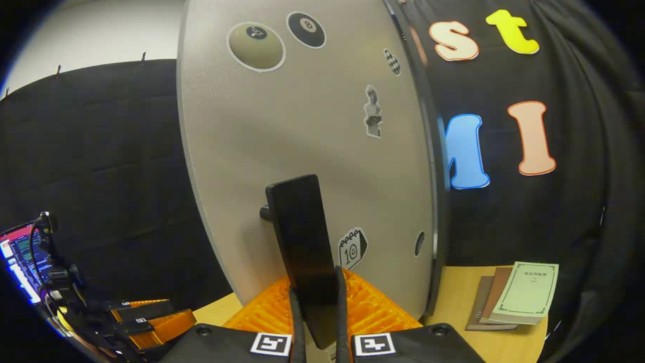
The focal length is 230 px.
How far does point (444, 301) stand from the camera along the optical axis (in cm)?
24.5

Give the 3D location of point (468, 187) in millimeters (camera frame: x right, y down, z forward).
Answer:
(233, 12, 305)

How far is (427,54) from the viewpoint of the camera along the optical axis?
11.33 inches

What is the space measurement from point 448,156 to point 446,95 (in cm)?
11.1

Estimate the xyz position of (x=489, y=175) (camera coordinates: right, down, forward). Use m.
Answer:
(0.264, -0.009, 0.285)

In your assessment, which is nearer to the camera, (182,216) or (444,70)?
(444,70)

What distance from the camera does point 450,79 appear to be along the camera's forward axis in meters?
0.283

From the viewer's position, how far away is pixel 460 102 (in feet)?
0.934

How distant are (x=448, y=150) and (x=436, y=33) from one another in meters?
0.236

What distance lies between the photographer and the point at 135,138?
451 mm

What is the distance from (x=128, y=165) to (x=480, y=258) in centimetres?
84.2

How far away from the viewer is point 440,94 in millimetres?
297

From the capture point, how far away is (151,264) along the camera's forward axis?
45.5 cm

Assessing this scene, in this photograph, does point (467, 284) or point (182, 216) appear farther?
point (182, 216)

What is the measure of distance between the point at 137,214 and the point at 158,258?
0.505 ft

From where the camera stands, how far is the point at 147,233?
0.463 meters

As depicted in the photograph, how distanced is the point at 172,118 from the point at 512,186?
819 millimetres

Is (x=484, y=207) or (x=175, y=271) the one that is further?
(x=175, y=271)

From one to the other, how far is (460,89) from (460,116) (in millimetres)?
52

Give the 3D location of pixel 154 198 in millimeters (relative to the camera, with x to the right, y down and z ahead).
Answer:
(-463, 56, 492)

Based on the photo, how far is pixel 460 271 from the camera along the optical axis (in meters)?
0.295
